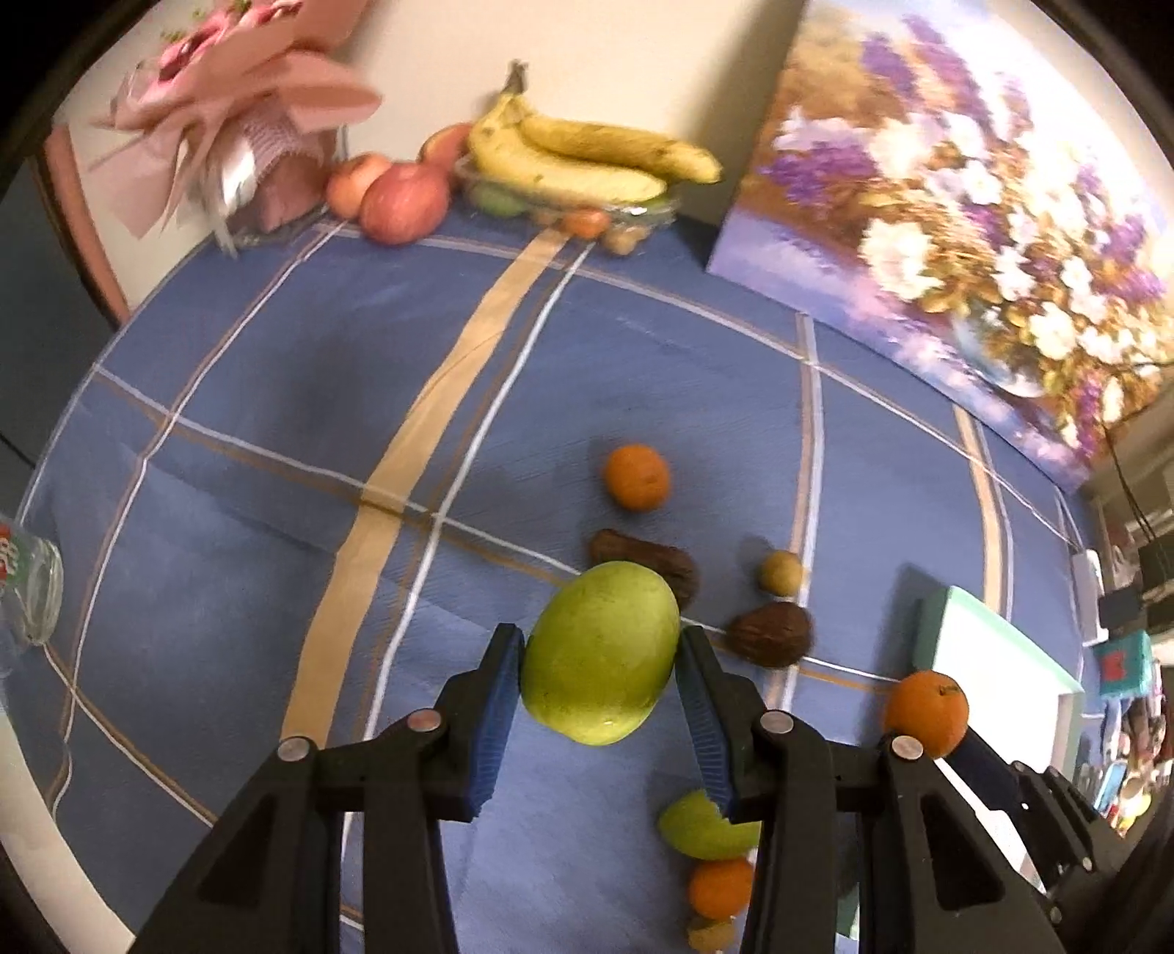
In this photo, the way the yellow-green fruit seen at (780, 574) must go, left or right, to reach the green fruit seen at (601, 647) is left.
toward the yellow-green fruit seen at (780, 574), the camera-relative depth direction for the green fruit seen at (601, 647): farther
